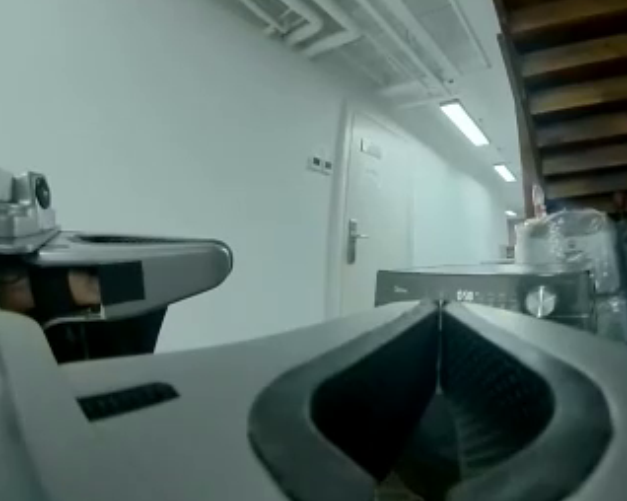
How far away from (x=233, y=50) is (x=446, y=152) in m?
2.906

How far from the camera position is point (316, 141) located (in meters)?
2.037

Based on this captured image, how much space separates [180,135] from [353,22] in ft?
3.851

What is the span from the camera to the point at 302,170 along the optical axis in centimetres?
197.8

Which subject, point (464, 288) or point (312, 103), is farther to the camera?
point (312, 103)

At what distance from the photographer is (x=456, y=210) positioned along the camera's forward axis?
11.900 ft

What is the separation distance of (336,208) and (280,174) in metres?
0.505

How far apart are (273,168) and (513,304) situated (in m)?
1.564

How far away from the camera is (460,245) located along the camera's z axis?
368.0 centimetres

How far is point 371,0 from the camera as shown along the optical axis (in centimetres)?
133.4

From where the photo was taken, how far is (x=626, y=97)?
34.57 inches

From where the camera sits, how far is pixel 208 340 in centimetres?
162.9

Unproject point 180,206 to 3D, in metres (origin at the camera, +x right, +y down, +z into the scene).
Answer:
(-0.651, -0.186, 1.516)

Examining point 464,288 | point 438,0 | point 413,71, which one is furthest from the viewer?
point 413,71

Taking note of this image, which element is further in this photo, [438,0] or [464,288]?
[438,0]

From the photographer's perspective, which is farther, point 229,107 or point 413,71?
point 413,71

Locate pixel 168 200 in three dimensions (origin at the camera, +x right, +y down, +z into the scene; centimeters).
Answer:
(-69.7, -20.5, 147.7)

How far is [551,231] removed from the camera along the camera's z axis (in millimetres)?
1147

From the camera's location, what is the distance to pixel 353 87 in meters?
2.232

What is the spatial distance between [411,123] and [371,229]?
1339mm

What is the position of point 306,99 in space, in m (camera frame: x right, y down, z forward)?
(-0.101, -1.013, 1.944)

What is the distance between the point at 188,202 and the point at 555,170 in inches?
91.14

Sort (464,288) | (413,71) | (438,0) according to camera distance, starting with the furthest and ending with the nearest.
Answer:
1. (413,71)
2. (438,0)
3. (464,288)
